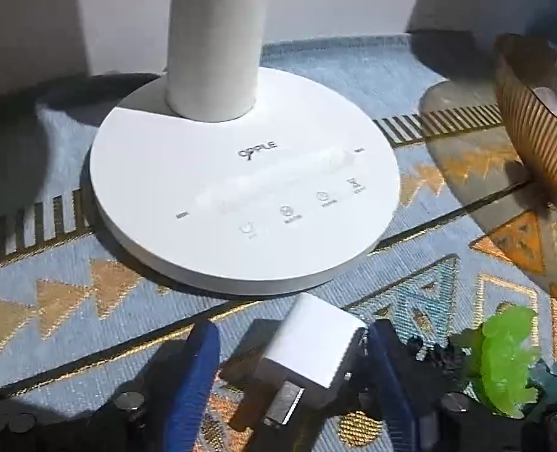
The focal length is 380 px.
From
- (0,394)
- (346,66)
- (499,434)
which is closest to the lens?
(499,434)

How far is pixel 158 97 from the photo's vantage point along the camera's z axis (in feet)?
0.64

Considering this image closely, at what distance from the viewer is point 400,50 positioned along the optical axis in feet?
1.01

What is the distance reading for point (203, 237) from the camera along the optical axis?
0.472 ft

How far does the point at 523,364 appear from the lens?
132mm

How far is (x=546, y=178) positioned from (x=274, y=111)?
172mm

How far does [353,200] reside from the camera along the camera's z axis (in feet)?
0.56

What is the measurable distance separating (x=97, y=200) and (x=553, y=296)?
0.796 feet

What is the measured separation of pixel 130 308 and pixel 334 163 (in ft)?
0.38

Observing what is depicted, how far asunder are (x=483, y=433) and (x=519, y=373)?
0.09 metres

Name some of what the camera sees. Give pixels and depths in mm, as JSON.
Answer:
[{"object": "white charger", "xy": [316, 354], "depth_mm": 111}]

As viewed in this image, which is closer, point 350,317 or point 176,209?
point 350,317

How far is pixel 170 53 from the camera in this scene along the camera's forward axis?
0.17 m

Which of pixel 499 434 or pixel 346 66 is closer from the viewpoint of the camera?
pixel 499 434

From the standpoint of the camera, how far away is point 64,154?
0.18 meters

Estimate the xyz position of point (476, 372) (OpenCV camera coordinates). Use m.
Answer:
(0.086, 0.064, 0.140)

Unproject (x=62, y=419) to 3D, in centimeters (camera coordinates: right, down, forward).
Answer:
(-7.7, 6.7, 10.5)

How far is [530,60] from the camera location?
0.27 metres
